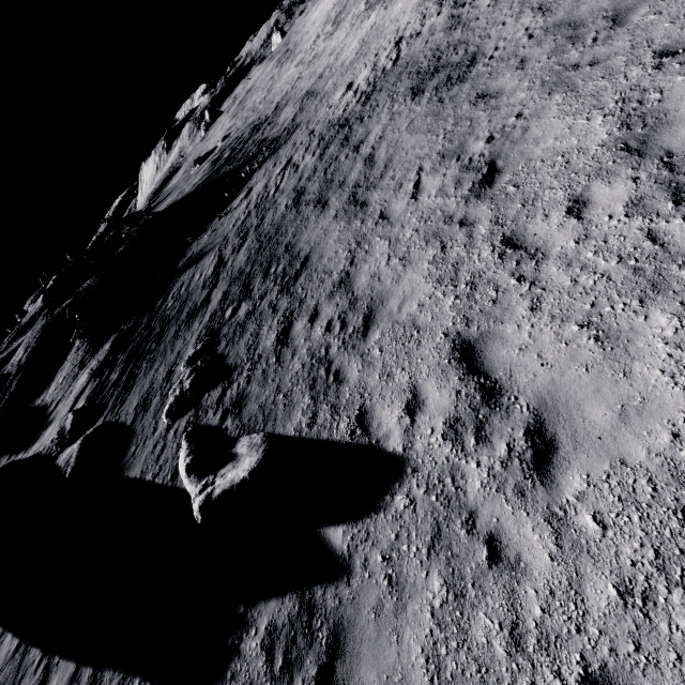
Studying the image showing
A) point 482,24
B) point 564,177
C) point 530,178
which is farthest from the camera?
point 482,24

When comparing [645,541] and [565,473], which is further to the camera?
[565,473]

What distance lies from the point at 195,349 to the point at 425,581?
1027 centimetres

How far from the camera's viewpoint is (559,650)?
10.6ft

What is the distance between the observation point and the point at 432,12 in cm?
1554

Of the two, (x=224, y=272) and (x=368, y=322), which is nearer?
(x=368, y=322)

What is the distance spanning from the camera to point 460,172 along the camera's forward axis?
8.00m

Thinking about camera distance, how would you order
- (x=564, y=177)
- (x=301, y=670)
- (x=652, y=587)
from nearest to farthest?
(x=652, y=587)
(x=301, y=670)
(x=564, y=177)

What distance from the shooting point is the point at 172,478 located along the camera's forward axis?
28.9 ft

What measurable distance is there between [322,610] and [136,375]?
13129 mm

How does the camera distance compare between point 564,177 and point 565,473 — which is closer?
point 565,473

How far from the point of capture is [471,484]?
4484 millimetres

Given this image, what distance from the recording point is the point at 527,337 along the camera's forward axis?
196 inches

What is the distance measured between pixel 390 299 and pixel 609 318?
12.7 ft

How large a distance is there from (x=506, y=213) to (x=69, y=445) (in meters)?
17.8

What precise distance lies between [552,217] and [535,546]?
495 centimetres

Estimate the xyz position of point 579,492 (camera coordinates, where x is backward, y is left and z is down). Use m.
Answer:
(-3.72, -2.58, 1.63)

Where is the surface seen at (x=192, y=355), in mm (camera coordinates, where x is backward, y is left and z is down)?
(-11773, 5169, 460)

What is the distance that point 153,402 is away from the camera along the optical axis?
11914 millimetres

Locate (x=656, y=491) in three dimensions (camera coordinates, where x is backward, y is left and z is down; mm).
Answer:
(-3338, -3061, 1455)

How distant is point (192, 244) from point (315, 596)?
20155 millimetres

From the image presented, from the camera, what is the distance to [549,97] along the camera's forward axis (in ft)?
24.0

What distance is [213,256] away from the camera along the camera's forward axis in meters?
16.9
